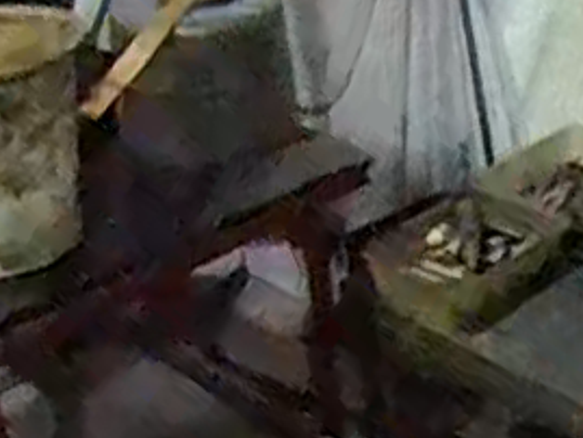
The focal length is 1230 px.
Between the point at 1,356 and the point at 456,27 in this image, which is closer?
the point at 1,356

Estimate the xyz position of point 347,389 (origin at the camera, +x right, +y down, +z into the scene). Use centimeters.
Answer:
(8.3, 24.8, 179.9)

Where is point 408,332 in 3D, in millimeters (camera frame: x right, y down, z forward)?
(162, 158, 1700)

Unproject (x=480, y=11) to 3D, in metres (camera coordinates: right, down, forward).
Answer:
(0.331, -0.364, 2.146)

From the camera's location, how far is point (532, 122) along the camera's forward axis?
213.5cm

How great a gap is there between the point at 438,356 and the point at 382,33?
2.449 feet

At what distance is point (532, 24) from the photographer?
2.08 metres

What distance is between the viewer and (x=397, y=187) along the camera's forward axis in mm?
2280

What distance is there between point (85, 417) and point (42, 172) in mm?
563

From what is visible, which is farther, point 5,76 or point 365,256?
point 365,256

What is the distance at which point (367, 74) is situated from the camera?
221.5 centimetres

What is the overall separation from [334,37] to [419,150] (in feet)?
0.84

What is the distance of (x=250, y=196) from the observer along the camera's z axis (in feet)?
5.20

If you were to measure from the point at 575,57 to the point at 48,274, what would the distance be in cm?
98.0

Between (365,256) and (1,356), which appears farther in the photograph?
(365,256)

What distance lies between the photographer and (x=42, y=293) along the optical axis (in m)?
1.52

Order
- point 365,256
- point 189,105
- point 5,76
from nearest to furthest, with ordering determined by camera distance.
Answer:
point 5,76, point 189,105, point 365,256

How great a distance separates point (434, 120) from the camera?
2219 mm

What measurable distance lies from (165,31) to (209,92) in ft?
0.38

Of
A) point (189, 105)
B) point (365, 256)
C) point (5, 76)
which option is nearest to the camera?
point (5, 76)

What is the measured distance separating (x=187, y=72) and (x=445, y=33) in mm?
807

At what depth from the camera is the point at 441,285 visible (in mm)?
1676

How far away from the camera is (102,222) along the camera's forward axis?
1.51m
